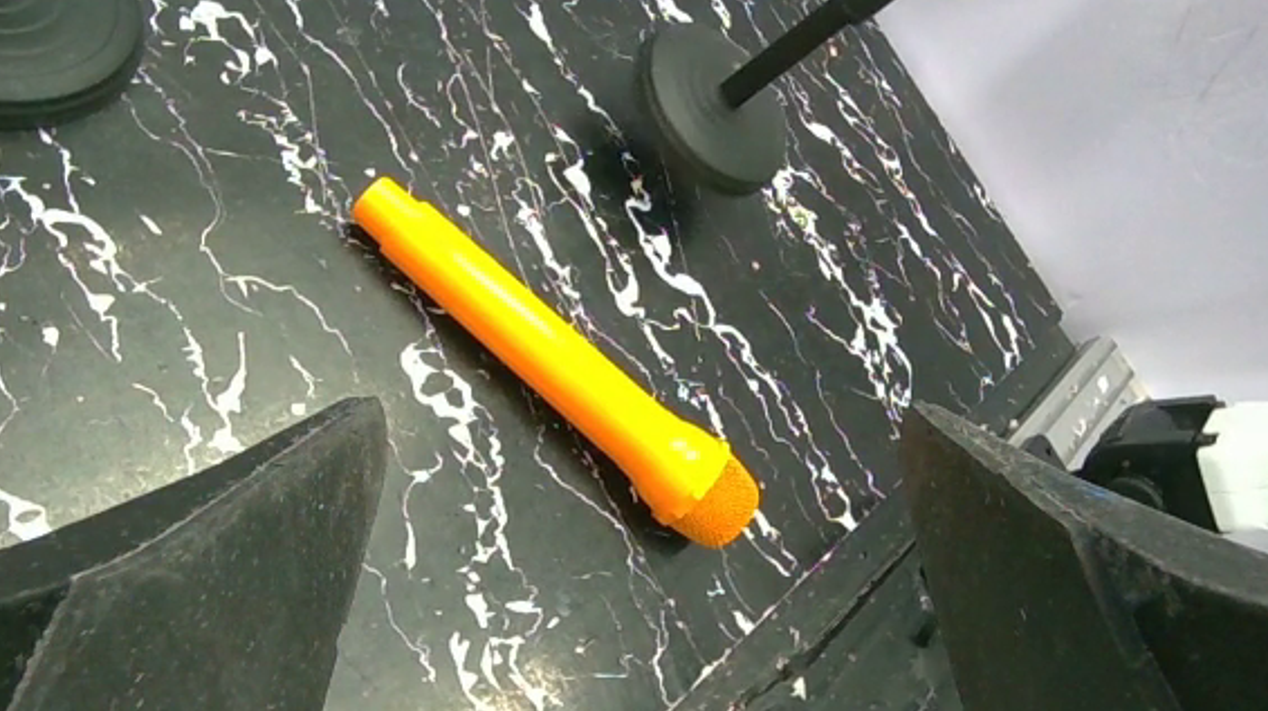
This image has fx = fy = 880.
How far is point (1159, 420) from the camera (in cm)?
51.0
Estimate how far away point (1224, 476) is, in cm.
46.3
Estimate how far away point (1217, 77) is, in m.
0.658
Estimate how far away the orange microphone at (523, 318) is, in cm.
40.6
